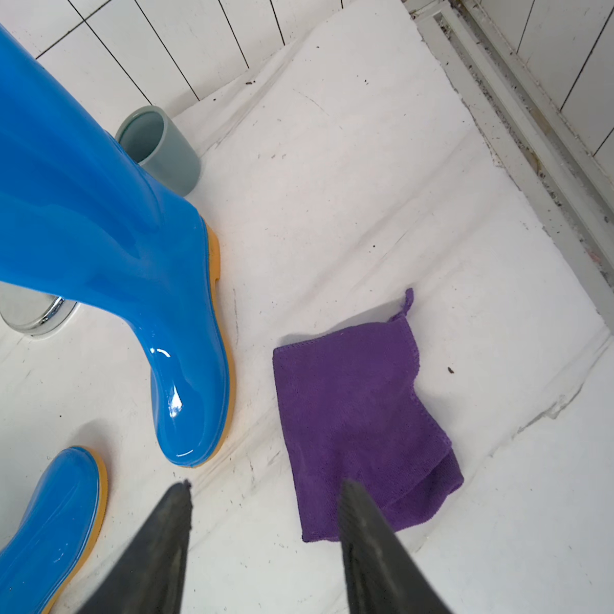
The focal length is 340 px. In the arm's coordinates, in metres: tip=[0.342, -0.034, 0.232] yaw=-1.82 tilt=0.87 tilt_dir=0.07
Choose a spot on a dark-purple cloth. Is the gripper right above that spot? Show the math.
Dark-purple cloth: at (360, 427)
Where the gripper would land: (352, 464)
Offset right in the image ≈ 0.008 m
Offset up in the image ≈ 0.024 m
Image right, in the arm's axes = (cos(yaw), sin(yaw)) = (cos(-1.82), sin(-1.82)) = (-0.247, -0.969)
Image up, in the arm's axes = (-sin(yaw), cos(yaw)) = (0.969, -0.247)
Move = offset right × image right + offset up × image up = 0.008 × (-0.247, -0.969) + 0.024 × (0.969, -0.247) = (0.021, -0.014) m
New position = tip + move = (0.342, -0.034) + (0.021, -0.014) = (0.363, -0.048) m
Length of the move = √(0.021² + (-0.014)²) = 0.025 m
Lined up (within 0.02 m)? 0.025 ≥ 0.02, so no
